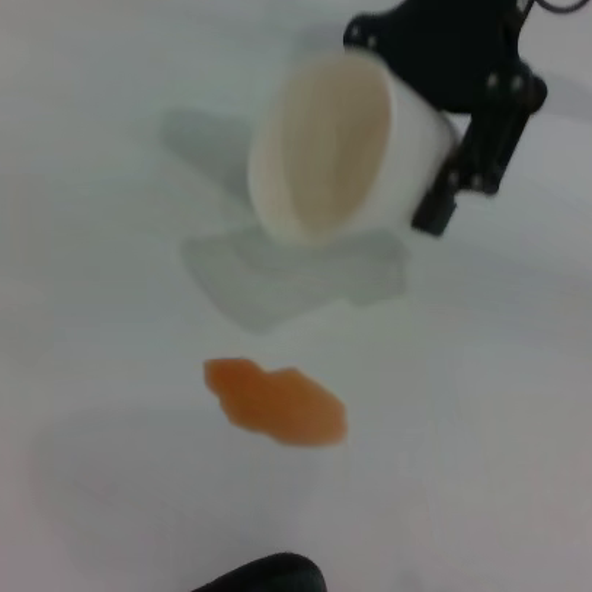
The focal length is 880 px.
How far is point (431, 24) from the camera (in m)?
0.361
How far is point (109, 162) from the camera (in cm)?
45.7
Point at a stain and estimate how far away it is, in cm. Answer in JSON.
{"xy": [277, 403], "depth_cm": 35.3}
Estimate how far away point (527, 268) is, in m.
0.451
